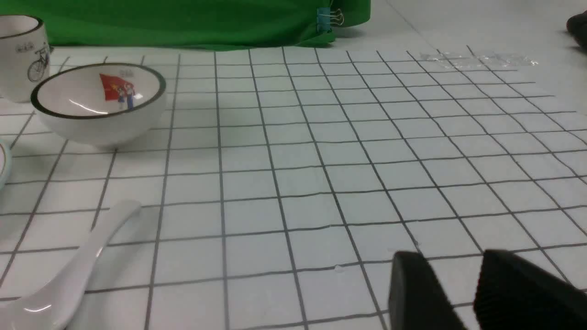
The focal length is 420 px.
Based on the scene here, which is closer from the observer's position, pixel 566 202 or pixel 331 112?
pixel 566 202

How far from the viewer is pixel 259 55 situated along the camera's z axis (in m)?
0.588

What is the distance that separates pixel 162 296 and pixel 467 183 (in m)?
0.276

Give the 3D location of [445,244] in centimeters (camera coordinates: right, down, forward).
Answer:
(10.9, 5.5, 31.9)

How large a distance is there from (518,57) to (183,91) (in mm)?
499

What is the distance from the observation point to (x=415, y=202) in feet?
1.167

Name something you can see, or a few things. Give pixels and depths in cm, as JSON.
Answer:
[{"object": "spoon", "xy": [69, 279], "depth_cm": 26.9}]

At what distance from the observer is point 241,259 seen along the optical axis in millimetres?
295

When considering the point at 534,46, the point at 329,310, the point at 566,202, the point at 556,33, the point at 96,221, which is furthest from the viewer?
the point at 556,33

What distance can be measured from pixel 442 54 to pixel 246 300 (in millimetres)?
510

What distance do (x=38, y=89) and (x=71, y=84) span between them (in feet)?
0.114

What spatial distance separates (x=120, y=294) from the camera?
10.50 inches

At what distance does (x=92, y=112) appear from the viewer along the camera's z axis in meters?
0.417

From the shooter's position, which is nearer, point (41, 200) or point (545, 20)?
point (41, 200)

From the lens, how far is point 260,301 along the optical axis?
0.882ft

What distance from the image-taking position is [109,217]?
1.035 ft

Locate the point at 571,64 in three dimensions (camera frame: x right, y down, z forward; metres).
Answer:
(0.407, -0.163, 0.629)

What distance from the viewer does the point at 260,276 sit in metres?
0.284
